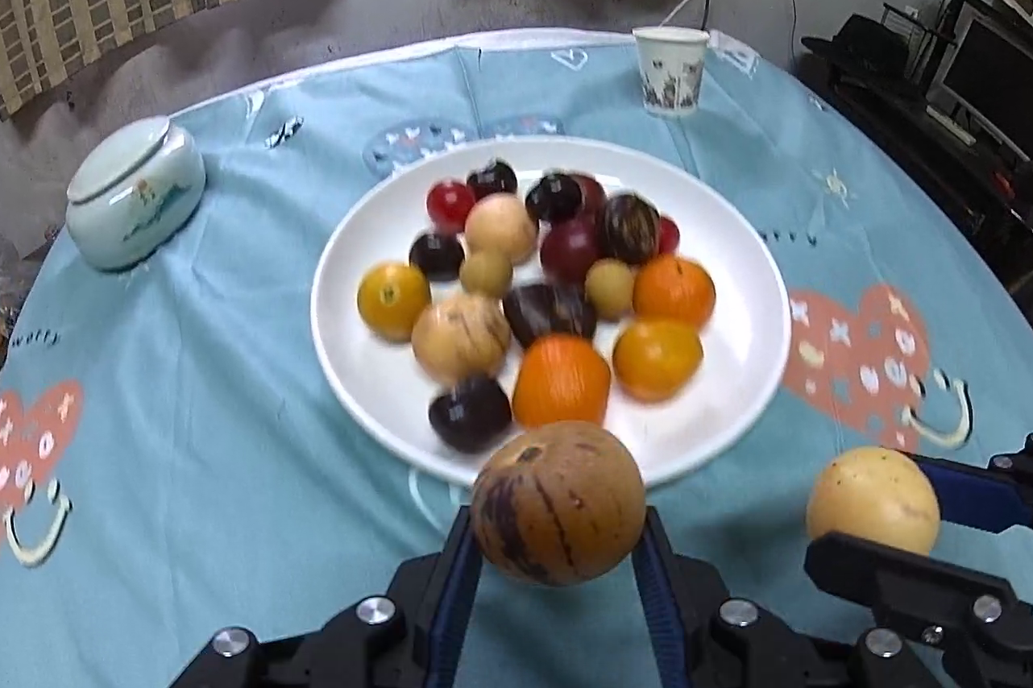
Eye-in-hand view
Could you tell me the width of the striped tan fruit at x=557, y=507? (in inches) 1.5 in
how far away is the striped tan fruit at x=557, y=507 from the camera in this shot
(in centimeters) 9.7 cm
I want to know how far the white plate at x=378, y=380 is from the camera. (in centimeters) 22.6 cm
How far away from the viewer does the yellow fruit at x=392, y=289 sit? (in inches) 8.6 in
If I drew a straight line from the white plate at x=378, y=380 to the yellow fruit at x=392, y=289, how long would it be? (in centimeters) 4.4 cm
